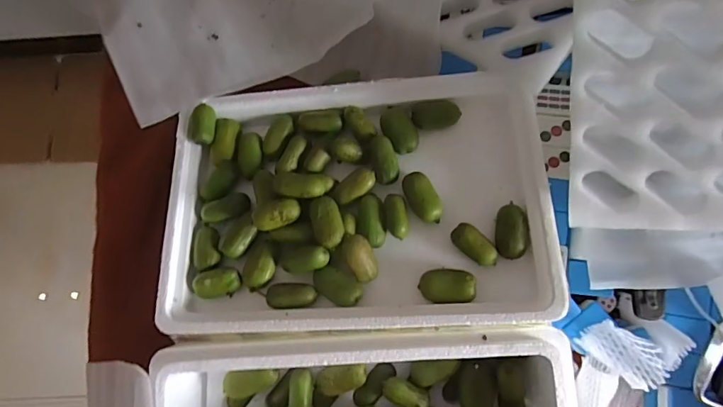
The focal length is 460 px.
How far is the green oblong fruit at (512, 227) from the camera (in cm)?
40.5
